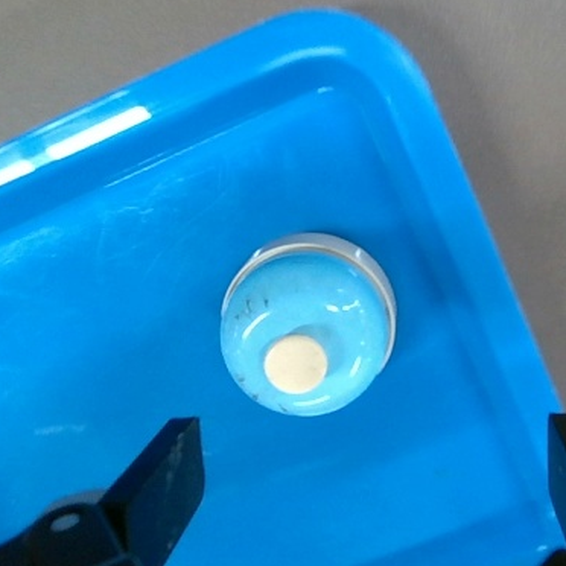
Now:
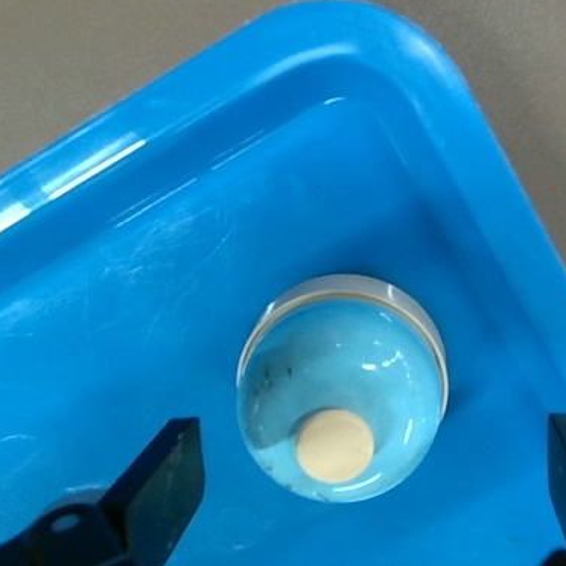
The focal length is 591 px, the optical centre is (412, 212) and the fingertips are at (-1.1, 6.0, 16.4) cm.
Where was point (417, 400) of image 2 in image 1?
[367, 340]
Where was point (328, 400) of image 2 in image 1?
[295, 328]
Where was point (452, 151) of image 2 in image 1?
[414, 142]
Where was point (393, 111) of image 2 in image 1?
[372, 105]
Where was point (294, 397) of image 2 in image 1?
[268, 324]
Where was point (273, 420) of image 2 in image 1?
[248, 340]
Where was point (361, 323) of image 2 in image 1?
[329, 273]
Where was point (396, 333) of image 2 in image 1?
[357, 285]
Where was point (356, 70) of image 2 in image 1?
[344, 68]
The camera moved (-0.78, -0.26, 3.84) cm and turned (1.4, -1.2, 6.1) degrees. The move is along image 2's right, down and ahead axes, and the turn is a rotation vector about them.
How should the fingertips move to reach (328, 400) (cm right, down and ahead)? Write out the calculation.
Match in image 1: (295, 328)
Lens distortion: small
With the camera's turn undone = (295, 328) rotated by (-1.4, 1.2, -6.1) degrees = (321, 354)
Parallax in y = 354 - 400 = -46 px
Pixels from centre = 354 - 212 = 142 px
Depth = (focal length * move down - pixels from centre * move ahead) / parallax = (591 * (-0.26) - 142 * 3.84) / (-46) = (-153.66 - 545.28) / (-46) = -698.94 / (-46) = 15.2 cm
Right of the camera = (x - centre x) * depth / focal length = (328 - 412) * 15.2 / 591 = -2.2 cm
Down from the camera = (y - centre y) * depth / focal length = (400 - 212) * 15.2 / 591 = 4.8 cm
Offset = (right, down, depth) - fingertips = (-2.2, 4.8, 15.2) - (-1.1, 6.0, 16.4) = (-1.1, -1.2, -1.2) cm
Would closing now pinch that exact spot? maybe
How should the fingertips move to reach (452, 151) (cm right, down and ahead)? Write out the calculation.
Match in image 1: (414, 142)
Lens distortion: small
With the camera's turn undone = (414, 142) rotated by (-1.4, 1.2, -6.1) degrees = (420, 156)
Parallax in x = 420 - 452 = -32 px
Pixels from centre = 420 - 412 = 8 px
Depth = (focal length * move right - pixels from centre * move ahead) / parallax = (591 * (-0.78) - 8 * 3.84) / (-32) = (-460.98 - 30.72) / (-32) = -491.7 / (-32) = 15.4 cm
Right of the camera = (x - centre x) * depth / focal length = (452 - 412) * 15.4 / 591 = 1.0 cm
Down from the camera = (y - centre y) * depth / focal length = (151 - 212) * 15.4 / 591 = -1.6 cm
Offset = (right, down, depth) - fingertips = (1.0, -1.6, 15.4) - (-1.1, 6.0, 16.4) = (2.1, -7.6, -1.0) cm
Would closing now pinch that exact spot? no
